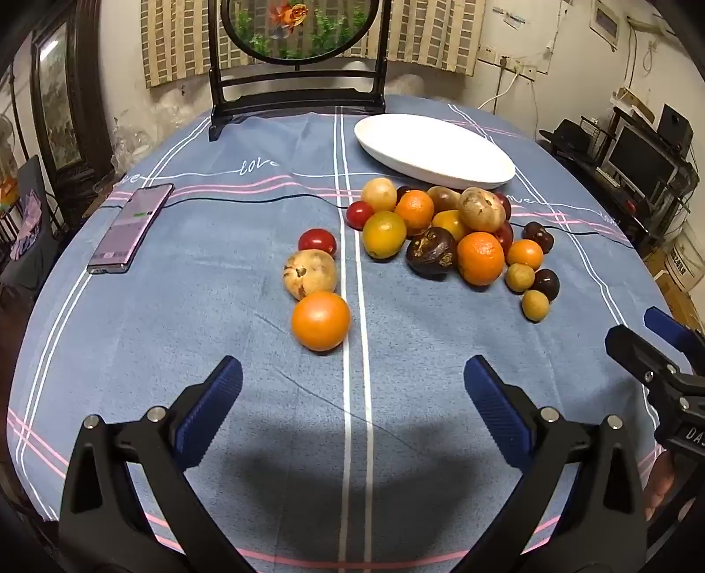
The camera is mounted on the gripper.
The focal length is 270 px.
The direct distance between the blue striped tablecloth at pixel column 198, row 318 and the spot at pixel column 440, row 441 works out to 0.194 metres.
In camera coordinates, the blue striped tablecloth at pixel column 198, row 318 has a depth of 0.187 metres.
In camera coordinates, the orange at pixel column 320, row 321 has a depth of 0.161 metres.
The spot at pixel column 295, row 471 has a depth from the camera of 0.126 metres.
